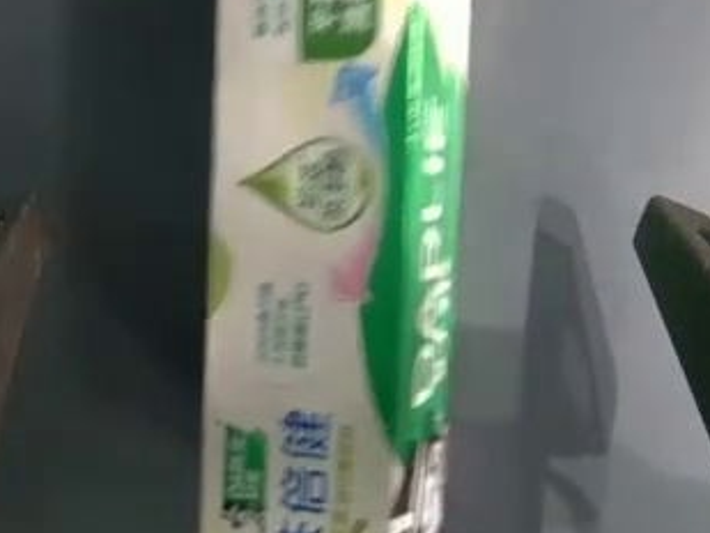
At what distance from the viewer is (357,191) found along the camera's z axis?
133 millimetres

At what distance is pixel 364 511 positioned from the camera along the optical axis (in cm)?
13.5

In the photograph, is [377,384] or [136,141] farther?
[136,141]

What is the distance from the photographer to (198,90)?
190 millimetres

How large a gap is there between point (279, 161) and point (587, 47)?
7.7cm

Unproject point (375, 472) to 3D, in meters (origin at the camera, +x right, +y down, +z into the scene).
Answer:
(0.003, 0.036, 0.134)

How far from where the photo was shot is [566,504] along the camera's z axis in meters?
0.168

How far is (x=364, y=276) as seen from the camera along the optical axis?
0.438 ft

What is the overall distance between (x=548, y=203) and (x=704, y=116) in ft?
0.118

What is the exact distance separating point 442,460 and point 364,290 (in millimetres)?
55

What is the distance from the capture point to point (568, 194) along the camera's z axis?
0.557ft

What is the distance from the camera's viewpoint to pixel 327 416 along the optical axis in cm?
13.6

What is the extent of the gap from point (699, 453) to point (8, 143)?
0.615ft

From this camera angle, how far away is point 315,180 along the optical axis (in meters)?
0.135

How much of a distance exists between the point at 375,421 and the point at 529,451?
0.169 feet

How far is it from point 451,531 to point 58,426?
105 millimetres

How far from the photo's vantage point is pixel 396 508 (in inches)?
5.29

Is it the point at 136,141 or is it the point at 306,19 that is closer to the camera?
the point at 306,19

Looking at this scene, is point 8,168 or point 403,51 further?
point 8,168

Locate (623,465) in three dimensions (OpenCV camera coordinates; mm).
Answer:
(57, 42, 166)

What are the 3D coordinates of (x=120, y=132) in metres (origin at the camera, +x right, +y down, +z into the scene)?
(-0.062, -0.036, 0.194)
